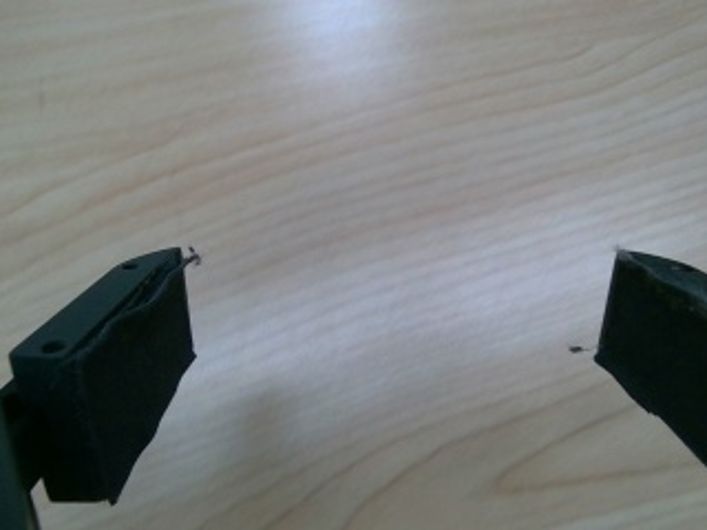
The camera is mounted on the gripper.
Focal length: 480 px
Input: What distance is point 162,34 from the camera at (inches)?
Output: 7.6 in.
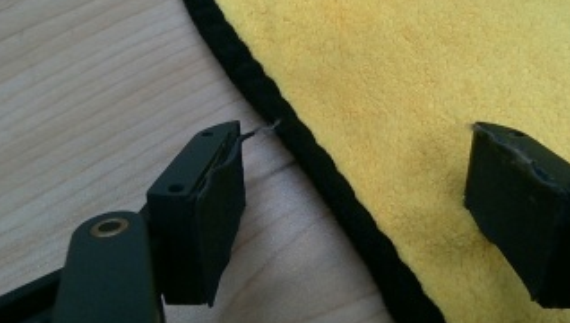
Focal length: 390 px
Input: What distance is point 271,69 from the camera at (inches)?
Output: 5.0 in.
